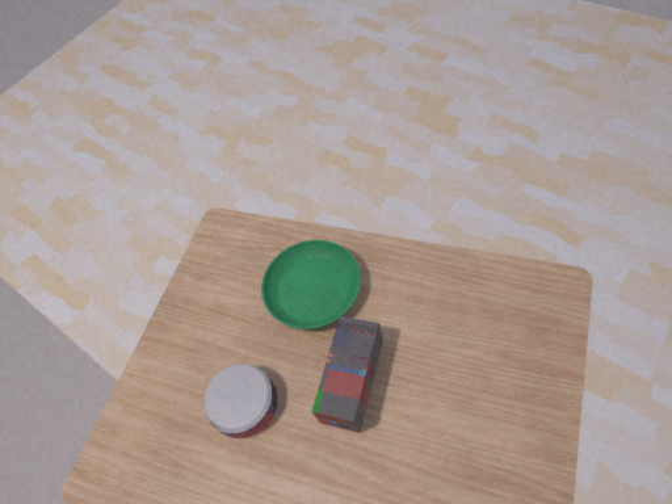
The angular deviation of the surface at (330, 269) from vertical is 90°.
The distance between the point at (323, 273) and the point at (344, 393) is 19.2 cm.
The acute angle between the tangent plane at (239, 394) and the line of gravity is 90°.
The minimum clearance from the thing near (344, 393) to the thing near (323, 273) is 1.1 cm.
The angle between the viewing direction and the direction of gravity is 34°.
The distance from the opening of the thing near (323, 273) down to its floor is 1.9 cm.
